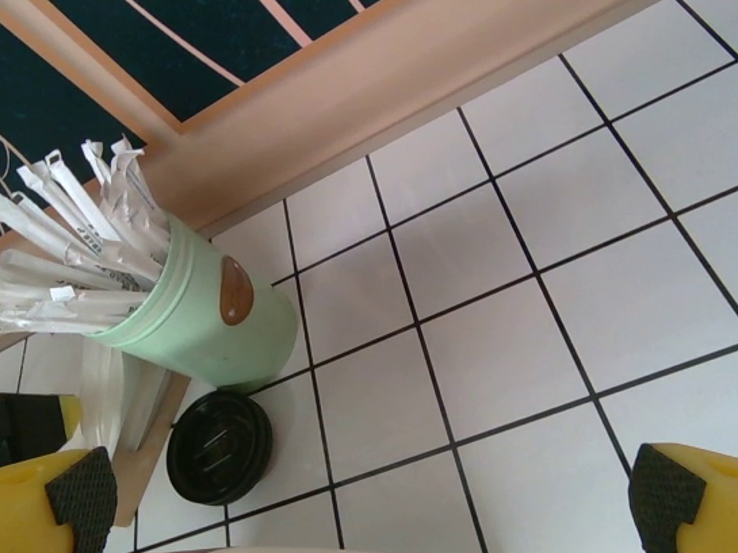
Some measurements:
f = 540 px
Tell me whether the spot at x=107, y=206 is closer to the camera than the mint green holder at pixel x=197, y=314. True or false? true
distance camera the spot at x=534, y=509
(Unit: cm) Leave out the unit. 33.6
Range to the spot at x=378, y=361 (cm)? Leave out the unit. 43.2
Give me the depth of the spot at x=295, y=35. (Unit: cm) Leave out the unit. 46.4
